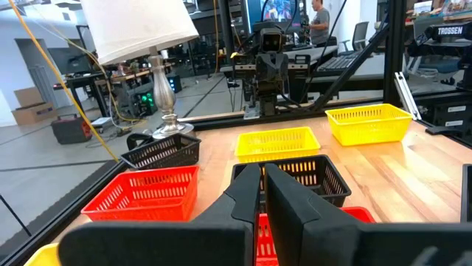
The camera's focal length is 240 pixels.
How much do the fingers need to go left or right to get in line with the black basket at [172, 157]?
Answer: 15.0 centimetres left.
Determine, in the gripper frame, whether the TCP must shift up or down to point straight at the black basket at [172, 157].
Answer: Down.
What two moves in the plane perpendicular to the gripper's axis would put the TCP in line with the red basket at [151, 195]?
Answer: 16.7 centimetres left, 19.4 centimetres down.
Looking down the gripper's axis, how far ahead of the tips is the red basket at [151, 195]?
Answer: 27.1 centimetres.
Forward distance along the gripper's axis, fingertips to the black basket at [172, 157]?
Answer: 36.4 centimetres.
